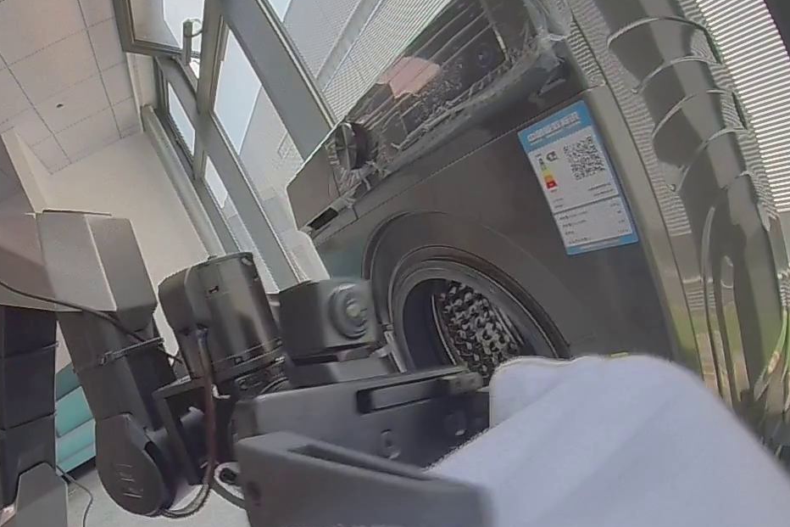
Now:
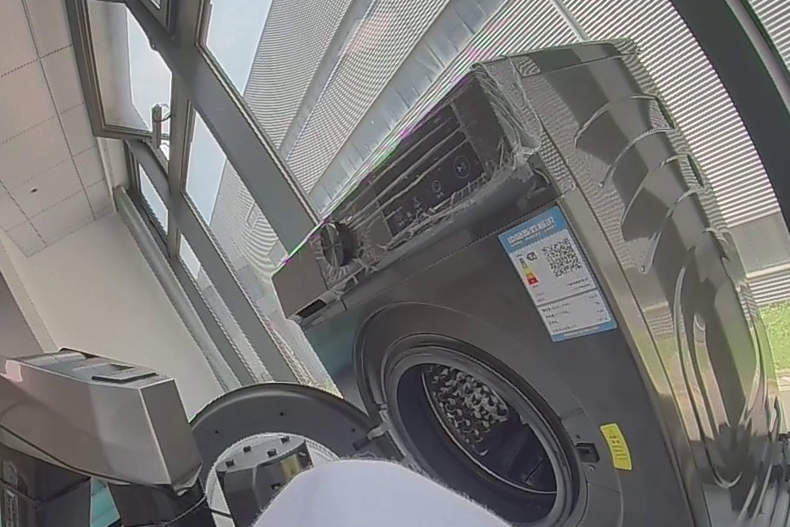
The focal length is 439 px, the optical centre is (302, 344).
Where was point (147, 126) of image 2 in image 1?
[177, 43]
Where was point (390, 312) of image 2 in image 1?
[401, 221]
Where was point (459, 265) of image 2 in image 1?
[475, 166]
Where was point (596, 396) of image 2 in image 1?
[609, 319]
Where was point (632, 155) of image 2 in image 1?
[669, 75]
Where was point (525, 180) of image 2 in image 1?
[549, 69]
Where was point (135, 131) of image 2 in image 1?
[165, 48]
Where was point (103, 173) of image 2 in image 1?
[131, 90]
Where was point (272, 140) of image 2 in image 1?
[308, 66]
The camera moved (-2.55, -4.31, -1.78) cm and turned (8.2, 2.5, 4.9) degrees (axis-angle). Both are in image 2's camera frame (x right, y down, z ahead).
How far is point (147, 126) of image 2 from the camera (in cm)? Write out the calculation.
Same point in image 1: (177, 43)
Lens distortion: too large to triangulate
Depth ≈ 296.9 cm
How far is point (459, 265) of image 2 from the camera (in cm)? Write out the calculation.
Same point in image 1: (475, 166)
Lens distortion: too large to triangulate
Depth ≈ 42.1 cm
